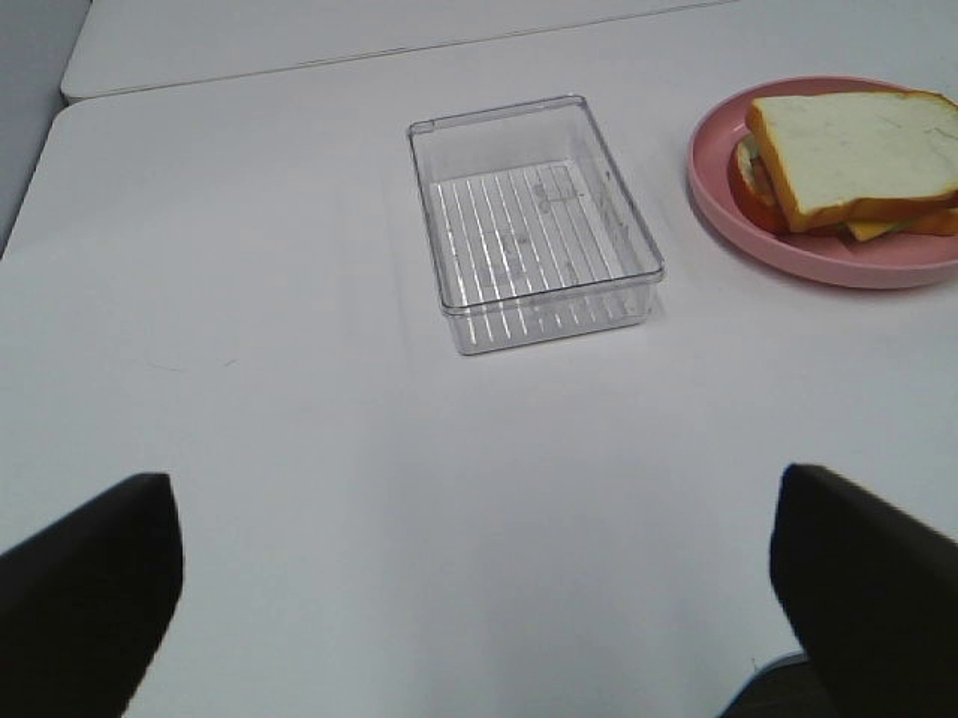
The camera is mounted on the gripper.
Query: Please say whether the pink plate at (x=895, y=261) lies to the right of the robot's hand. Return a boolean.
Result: true
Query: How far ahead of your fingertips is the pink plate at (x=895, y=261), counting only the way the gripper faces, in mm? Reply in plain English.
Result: The along-axis distance from the fingertips to the pink plate at (x=895, y=261) works out to 353 mm.
